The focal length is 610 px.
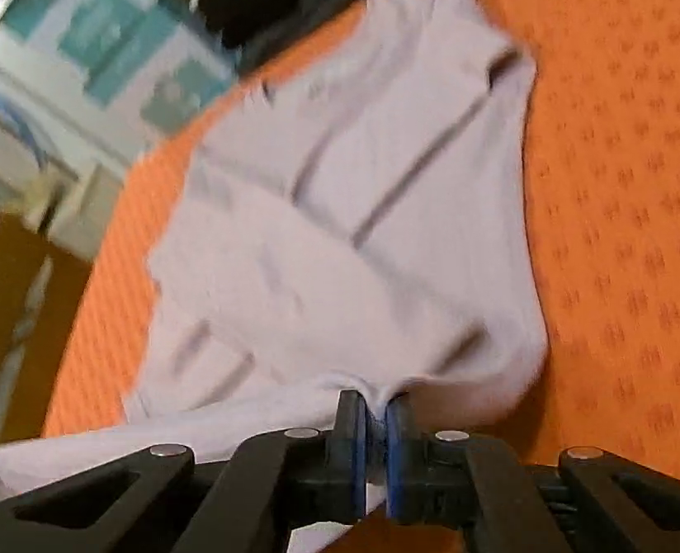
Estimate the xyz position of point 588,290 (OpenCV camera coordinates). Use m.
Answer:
(0.120, 0.007, 0.281)

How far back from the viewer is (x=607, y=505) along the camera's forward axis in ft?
0.230

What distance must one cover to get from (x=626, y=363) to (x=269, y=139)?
0.411 meters

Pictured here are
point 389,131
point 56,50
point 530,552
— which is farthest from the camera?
point 56,50

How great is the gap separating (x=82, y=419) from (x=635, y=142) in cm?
52.6

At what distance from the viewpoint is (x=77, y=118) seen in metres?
2.885

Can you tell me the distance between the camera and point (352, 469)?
9.7 cm

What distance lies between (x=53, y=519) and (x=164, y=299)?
1.596 ft

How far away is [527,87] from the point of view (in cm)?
37.5

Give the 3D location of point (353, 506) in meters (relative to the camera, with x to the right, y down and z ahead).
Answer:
(0.002, 0.037, 0.093)

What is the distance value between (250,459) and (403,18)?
1.613ft

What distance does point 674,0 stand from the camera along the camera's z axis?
1.079 feet

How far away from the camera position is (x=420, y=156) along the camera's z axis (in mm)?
405

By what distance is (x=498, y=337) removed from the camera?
296 mm

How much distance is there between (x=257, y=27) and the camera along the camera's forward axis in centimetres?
69.0

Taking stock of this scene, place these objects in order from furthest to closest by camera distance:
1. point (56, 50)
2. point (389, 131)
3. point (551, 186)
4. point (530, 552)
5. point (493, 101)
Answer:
point (56, 50), point (389, 131), point (493, 101), point (551, 186), point (530, 552)

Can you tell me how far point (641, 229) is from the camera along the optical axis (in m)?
0.275

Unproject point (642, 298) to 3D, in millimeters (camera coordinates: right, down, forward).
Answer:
(139, 11, 258)

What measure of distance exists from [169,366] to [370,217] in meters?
0.204

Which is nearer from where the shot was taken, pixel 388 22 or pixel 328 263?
pixel 328 263

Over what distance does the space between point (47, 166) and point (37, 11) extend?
2.710 m

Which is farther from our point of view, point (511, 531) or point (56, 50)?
point (56, 50)

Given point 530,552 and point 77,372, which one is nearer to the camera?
point 530,552
